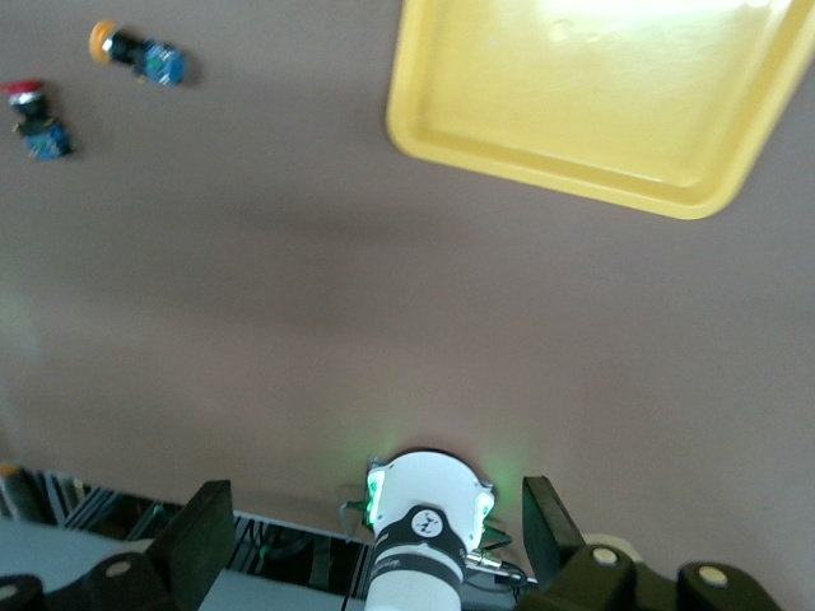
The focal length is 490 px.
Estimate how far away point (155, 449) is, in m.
0.80
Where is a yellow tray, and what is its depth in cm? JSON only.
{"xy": [600, 89], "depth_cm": 45.2}
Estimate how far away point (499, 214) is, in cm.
52.4
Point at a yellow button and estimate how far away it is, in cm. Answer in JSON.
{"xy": [135, 50], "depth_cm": 47.4}
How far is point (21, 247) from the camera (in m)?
0.64
